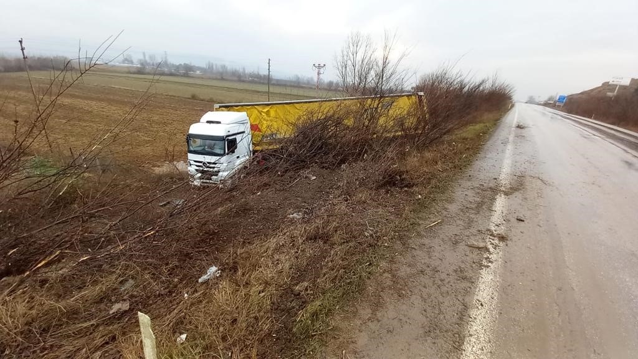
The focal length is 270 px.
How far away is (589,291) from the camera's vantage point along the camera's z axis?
3.12 m

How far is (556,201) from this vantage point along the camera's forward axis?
18.5 ft

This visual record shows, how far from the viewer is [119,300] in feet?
8.93

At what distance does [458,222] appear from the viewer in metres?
4.52

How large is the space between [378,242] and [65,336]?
136 inches

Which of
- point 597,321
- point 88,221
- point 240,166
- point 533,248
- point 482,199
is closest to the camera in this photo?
point 597,321

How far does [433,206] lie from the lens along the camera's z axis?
200 inches

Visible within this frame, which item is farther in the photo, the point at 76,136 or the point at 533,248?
the point at 76,136

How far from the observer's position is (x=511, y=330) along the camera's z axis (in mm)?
2533

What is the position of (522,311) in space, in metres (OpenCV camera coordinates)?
(2.12, 1.38, 2.76)

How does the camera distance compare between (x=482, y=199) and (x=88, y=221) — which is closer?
(x=88, y=221)

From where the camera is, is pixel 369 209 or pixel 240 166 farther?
pixel 240 166

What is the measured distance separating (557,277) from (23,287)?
19.2ft

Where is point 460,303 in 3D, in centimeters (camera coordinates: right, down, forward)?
(151, 132, 282)

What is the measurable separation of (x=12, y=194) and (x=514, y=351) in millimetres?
5070

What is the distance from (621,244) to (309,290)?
502 centimetres

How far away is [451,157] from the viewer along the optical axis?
855cm

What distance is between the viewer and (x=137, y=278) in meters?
2.97

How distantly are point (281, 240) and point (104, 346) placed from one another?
205 centimetres

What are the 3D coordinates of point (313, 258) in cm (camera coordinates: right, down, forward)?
(-8, 100, 338)

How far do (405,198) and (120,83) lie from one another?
6350 cm

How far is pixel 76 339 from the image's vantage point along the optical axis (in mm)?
2242

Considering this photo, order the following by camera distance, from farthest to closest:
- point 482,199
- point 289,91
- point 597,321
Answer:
point 289,91
point 482,199
point 597,321
